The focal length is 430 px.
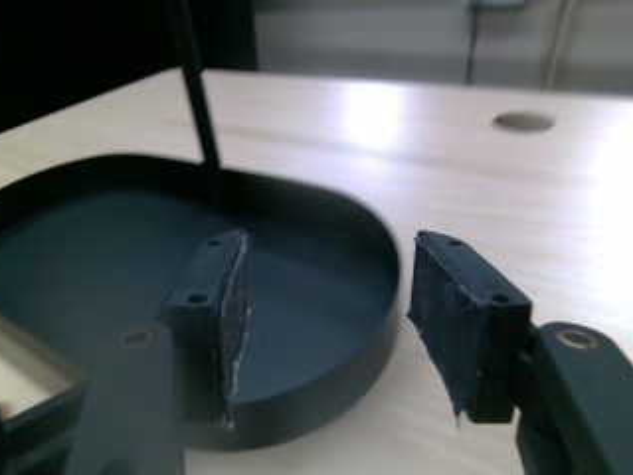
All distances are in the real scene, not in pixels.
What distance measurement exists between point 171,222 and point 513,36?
1.28 meters

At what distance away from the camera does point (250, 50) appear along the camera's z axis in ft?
3.76

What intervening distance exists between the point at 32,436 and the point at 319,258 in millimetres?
195

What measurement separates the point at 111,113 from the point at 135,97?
0.195 feet

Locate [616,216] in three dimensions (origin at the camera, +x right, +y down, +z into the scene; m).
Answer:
(0.179, -0.012, 0.265)

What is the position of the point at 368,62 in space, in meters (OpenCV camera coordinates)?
(0.180, -0.609, 1.504)

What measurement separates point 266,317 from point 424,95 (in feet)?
1.16

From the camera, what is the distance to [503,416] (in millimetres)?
77

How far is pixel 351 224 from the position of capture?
0.25 m

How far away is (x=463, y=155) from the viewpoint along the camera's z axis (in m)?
0.35

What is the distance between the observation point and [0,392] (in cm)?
18.7

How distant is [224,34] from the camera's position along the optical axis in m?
1.07

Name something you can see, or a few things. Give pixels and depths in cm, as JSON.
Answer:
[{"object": "tray wall", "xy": [341, 377], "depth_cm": 15.6}]

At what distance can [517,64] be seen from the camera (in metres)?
1.27

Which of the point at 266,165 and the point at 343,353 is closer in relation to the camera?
the point at 343,353

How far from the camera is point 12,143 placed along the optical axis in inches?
18.31

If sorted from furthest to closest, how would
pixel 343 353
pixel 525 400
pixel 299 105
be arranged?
pixel 299 105
pixel 343 353
pixel 525 400

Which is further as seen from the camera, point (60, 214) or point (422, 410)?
point (60, 214)
